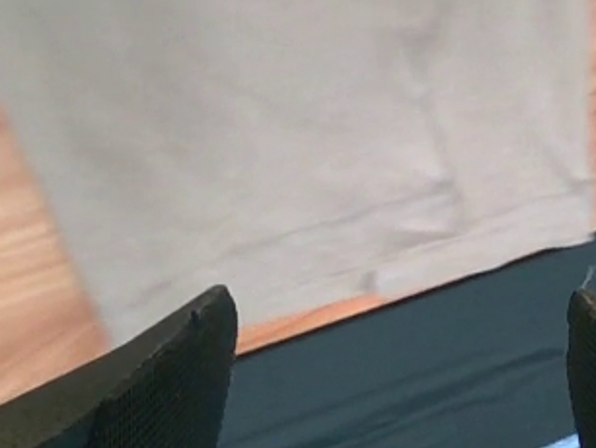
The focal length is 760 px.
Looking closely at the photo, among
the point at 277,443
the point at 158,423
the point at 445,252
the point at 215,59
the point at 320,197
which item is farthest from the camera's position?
the point at 277,443

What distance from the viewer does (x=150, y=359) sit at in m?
0.109

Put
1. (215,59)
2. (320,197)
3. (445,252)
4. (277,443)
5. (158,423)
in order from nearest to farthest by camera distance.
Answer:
1. (158,423)
2. (215,59)
3. (320,197)
4. (445,252)
5. (277,443)

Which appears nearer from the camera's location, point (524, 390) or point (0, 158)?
point (0, 158)

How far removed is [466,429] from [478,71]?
0.587 feet

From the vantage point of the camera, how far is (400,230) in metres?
0.311

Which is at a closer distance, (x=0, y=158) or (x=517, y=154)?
(x=0, y=158)

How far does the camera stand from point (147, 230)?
288mm

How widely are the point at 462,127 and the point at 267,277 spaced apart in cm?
9.8

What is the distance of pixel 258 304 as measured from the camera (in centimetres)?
31.4

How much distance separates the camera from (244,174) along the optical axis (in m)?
0.287

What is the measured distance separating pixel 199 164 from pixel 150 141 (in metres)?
0.019

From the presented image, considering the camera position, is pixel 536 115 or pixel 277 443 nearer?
pixel 536 115

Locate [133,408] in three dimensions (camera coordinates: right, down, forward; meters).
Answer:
(-0.020, 0.023, 0.097)

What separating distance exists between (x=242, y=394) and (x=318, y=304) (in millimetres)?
51

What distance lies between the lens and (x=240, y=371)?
324 mm

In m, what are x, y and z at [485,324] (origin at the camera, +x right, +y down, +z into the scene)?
(0.087, 0.046, 0.343)

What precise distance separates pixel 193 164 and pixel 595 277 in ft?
0.639

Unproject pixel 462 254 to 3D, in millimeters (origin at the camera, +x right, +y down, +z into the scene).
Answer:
(71, 13, 323)

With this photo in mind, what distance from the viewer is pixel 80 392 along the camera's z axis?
0.099m

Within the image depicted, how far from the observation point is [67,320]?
29.8 centimetres

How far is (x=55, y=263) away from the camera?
0.287 meters

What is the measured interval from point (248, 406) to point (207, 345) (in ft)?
0.685
